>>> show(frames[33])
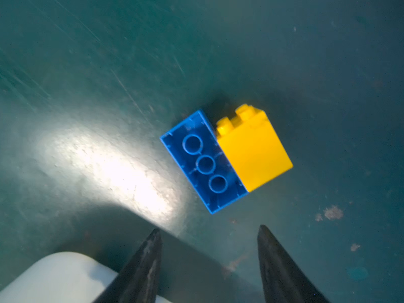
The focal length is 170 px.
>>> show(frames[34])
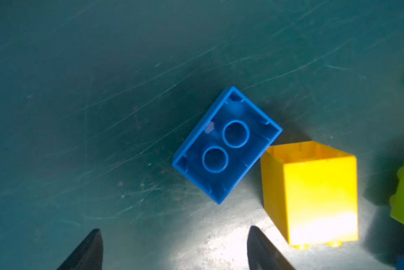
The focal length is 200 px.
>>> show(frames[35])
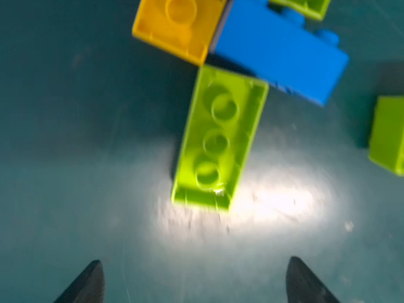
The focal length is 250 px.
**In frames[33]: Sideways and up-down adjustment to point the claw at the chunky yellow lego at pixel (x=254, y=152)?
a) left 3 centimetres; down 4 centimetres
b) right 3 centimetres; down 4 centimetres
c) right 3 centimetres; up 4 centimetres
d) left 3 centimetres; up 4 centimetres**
c) right 3 centimetres; up 4 centimetres

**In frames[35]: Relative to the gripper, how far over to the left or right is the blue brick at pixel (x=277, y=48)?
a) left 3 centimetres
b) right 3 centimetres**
b) right 3 centimetres

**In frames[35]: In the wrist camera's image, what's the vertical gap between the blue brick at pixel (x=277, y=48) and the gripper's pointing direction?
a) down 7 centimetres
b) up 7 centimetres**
b) up 7 centimetres

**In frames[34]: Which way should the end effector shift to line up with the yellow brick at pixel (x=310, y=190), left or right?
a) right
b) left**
a) right

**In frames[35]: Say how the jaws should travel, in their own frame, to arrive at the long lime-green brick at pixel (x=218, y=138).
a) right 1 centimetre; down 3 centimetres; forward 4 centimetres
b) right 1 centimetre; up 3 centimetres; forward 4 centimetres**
b) right 1 centimetre; up 3 centimetres; forward 4 centimetres

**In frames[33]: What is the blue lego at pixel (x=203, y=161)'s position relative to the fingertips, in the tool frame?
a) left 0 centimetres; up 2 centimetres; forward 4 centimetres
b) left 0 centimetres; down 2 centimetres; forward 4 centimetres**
a) left 0 centimetres; up 2 centimetres; forward 4 centimetres

